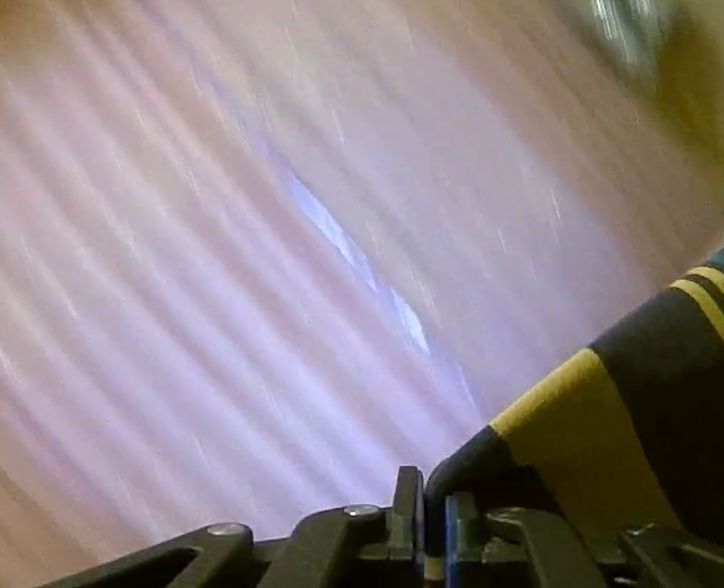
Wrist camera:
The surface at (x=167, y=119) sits 1.26 m from the camera.
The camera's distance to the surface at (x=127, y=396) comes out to 1.24 m.
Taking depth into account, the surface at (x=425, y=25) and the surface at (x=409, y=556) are 1.47 m apart.
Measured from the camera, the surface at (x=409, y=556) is 0.10 m away.
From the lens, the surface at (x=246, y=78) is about 1.30 m away.
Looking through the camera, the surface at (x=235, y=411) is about 1.29 m away.
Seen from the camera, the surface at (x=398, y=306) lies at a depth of 1.37 m.
